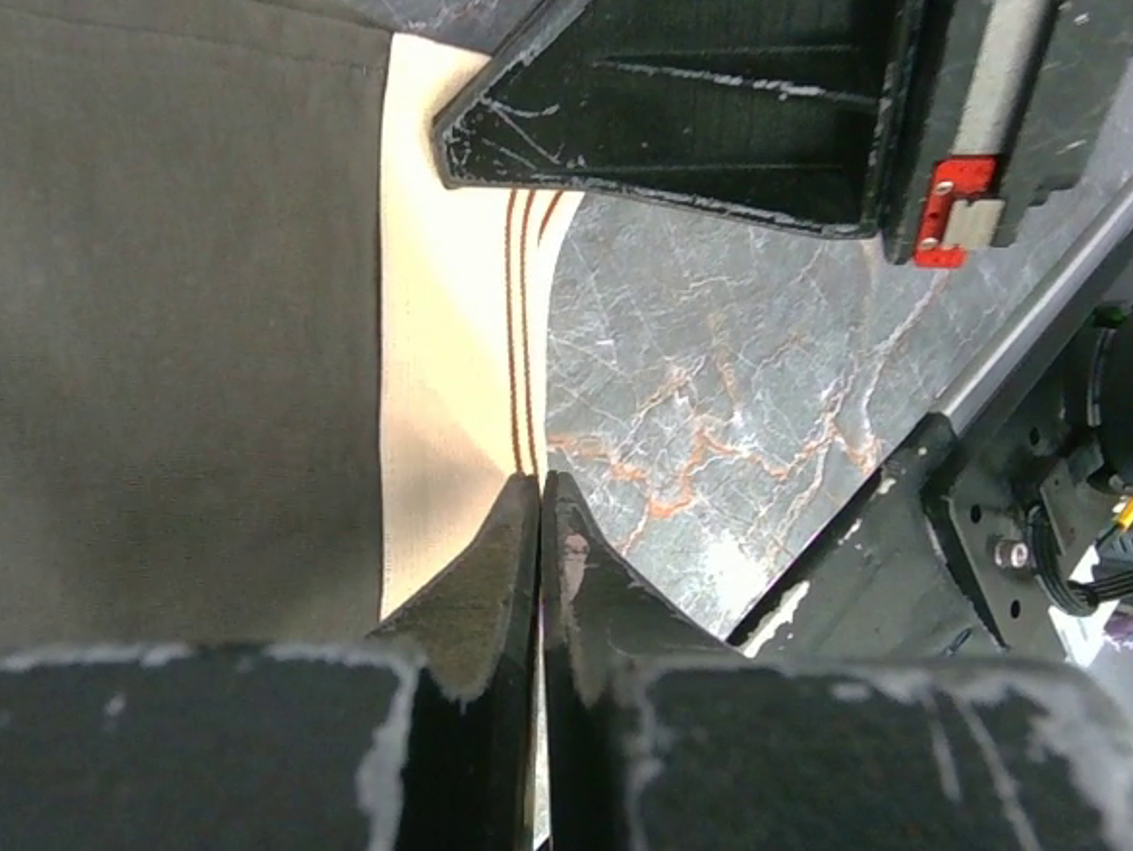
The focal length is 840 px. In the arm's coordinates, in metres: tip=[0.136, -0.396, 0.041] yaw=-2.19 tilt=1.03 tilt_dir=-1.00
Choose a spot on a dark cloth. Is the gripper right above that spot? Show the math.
Dark cloth: at (53, 111)
Where the gripper would land: (471, 483)
Offset right in the picture ≈ -0.075 m
Offset up in the picture ≈ 0.063 m
Picture right, in the arm's axes = (cos(yaw), sin(yaw)) = (cos(-2.19), sin(-2.19)) = (-0.580, -0.814)
Picture up, in the arm's axes = (-sin(yaw), cos(yaw)) = (0.814, -0.580)
Move = offset right × picture right + offset up × picture up = -0.075 × (-0.580, -0.814) + 0.063 × (0.814, -0.580) = (0.095, 0.025) m
Goal = tip + move = (0.136, -0.396) + (0.095, 0.025) = (0.231, -0.371) m
Length of the move = √(0.095² + 0.025²) = 0.098 m
Lined up (within 0.02 m)? 0.098 ≥ 0.02, so no
